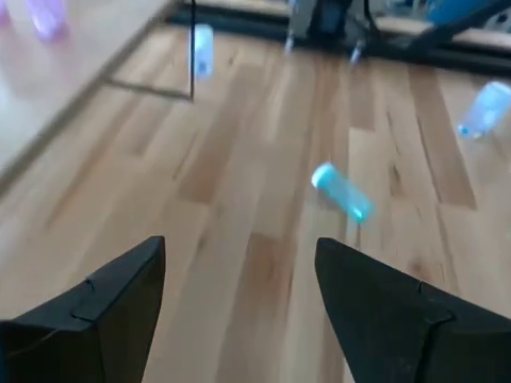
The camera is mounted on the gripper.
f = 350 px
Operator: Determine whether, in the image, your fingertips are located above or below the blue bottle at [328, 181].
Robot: Below
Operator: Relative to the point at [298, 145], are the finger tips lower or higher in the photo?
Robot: Lower
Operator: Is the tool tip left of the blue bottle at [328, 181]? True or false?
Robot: True
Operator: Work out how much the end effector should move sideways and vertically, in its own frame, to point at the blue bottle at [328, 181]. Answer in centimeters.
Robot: Right by 10.2cm, down by 5.1cm
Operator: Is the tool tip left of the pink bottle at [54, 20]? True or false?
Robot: False
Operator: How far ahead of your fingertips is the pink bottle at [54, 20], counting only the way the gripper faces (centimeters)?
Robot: Roughly 17.8cm
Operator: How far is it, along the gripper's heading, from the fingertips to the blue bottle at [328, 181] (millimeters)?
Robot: Roughly 234mm
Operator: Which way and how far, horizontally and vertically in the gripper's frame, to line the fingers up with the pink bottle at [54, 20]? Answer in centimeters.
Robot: Left by 12.8cm, up by 8.9cm
